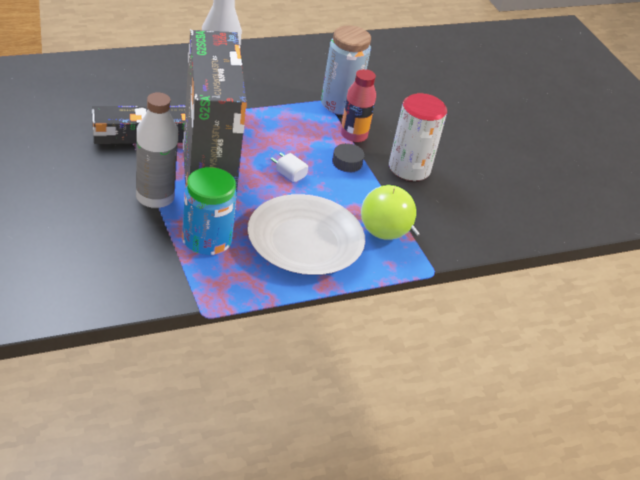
Could you estimate how far the box seen at <214, 103> is from the camera?
Options: 0.69m | 1.26m

1.26m

The bottle seen at <359, 107> — depth?
Options: 0.87m | 1.53m | 2.71m

1.53m

Camera-to-plug seen at <291, 167> range?
Options: 1.47m | 0.70m

1.47m

Quick sanity check: pixel <631, 452> more than 6m out from the camera?
Options: Yes | No

No

Which would the camera see as farther away: pixel <139, 418> or pixel <192, 185>?
Options: pixel <139, 418> | pixel <192, 185>

pixel <139, 418>

how far between the box seen at <214, 103> and the plug seen at <291, 167>
Options: 0.08m | 0.14m | 0.24m

0.24m

Please compute the straight-line distance between pixel <192, 185> and the bottle seen at <359, 107>.
Options: 0.36m | 0.23m

0.36m

